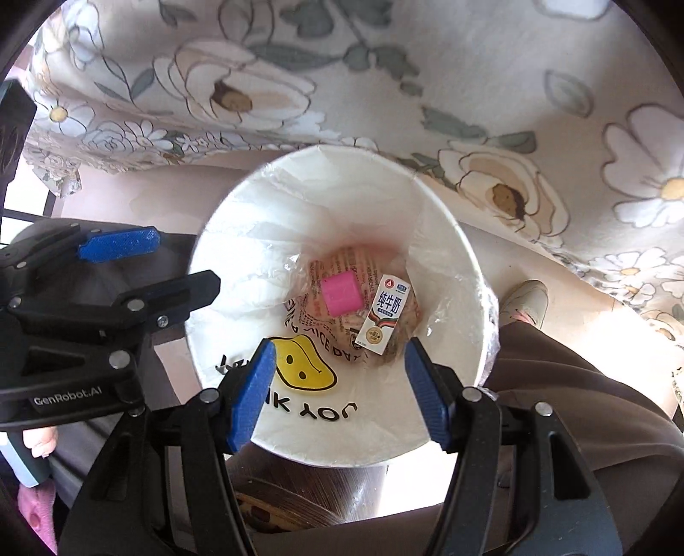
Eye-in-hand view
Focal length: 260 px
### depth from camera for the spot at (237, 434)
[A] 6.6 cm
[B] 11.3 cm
A

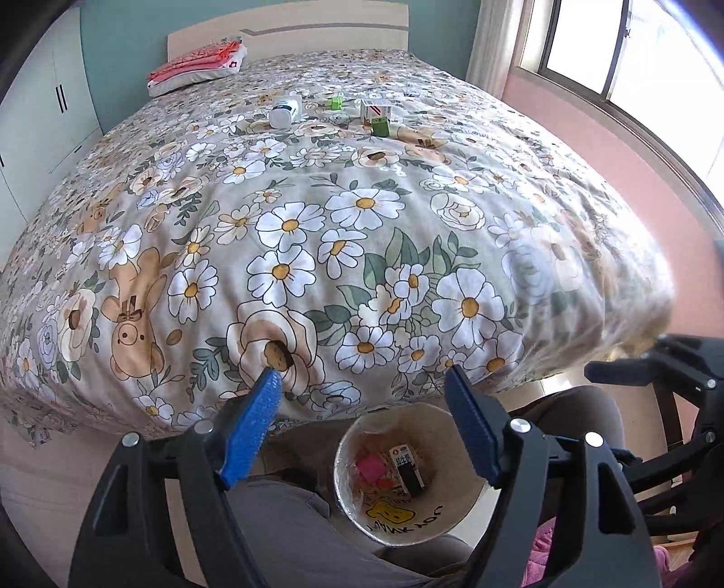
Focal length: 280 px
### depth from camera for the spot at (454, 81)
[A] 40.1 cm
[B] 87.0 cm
B

